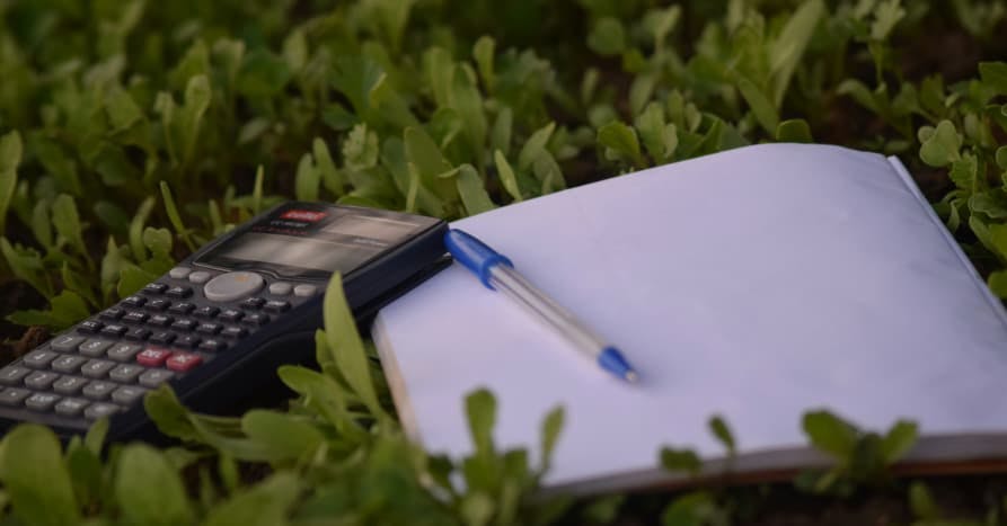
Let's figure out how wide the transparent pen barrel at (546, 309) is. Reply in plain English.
8 mm wide.
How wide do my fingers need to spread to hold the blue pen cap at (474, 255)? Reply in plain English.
The blue pen cap at (474, 255): about 11 mm.
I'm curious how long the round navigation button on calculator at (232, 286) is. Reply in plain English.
Estimated 24 mm.
